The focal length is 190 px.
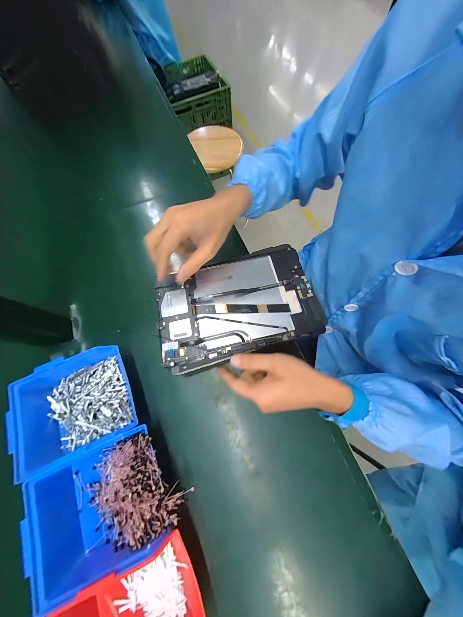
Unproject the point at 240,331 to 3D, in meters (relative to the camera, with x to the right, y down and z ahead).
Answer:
(0.014, 0.034, 0.288)

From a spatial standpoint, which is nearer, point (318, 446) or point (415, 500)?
point (318, 446)

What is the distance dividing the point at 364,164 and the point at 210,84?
4.297 feet

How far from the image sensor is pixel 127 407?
284mm

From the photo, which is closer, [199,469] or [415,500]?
[199,469]

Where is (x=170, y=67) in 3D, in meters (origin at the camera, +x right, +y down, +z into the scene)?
(-0.354, -1.385, 1.119)

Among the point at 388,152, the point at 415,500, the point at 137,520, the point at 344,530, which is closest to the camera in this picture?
the point at 388,152

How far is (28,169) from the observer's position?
3.709 feet

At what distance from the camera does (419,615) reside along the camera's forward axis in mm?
218

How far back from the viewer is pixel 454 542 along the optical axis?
0.330m

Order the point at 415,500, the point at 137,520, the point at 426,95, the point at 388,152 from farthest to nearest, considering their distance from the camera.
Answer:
the point at 415,500 → the point at 137,520 → the point at 388,152 → the point at 426,95

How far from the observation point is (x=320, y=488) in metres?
0.271

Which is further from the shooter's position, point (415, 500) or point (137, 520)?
point (415, 500)

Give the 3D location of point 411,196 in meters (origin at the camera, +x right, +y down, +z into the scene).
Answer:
(0.183, -0.115, 0.199)

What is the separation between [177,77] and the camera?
3.832 feet

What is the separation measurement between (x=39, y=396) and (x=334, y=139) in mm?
548

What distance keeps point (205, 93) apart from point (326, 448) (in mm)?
1534

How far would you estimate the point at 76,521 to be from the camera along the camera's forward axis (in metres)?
0.257

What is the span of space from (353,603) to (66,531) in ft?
1.182

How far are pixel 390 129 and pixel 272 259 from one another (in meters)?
0.187

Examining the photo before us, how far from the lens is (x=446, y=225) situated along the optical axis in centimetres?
17.8

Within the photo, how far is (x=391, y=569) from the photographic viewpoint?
0.779 ft

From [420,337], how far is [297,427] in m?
0.206
